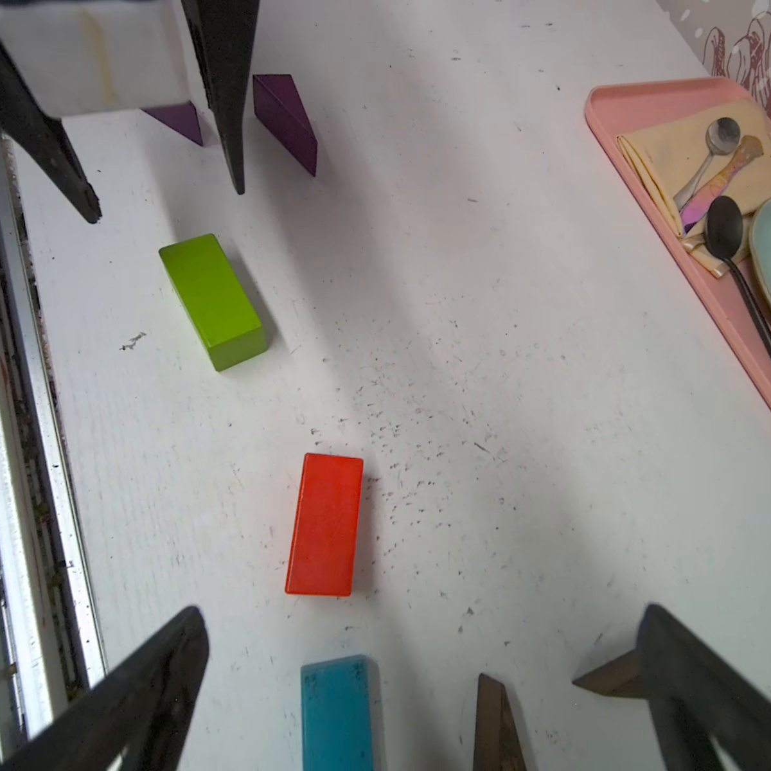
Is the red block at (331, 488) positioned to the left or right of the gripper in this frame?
Left.

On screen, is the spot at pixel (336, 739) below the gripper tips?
Yes.

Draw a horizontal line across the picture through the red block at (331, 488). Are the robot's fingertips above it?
No.

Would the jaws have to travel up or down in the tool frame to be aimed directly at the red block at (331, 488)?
Down.

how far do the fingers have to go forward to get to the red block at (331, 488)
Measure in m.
0.104 m.

